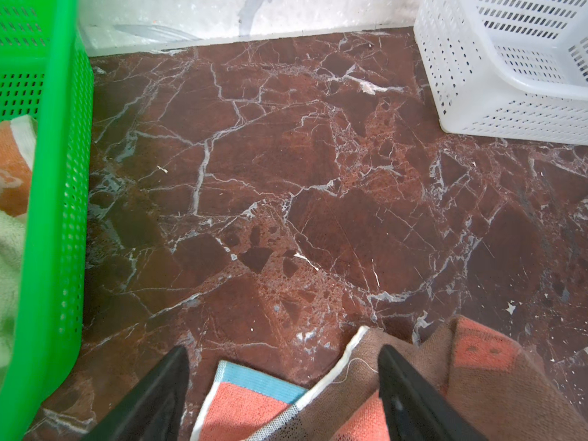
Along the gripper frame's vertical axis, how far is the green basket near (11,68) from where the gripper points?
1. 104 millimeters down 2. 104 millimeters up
2

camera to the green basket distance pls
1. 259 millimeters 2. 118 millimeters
1

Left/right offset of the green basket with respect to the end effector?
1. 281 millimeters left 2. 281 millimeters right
1

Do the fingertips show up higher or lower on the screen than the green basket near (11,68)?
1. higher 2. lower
2

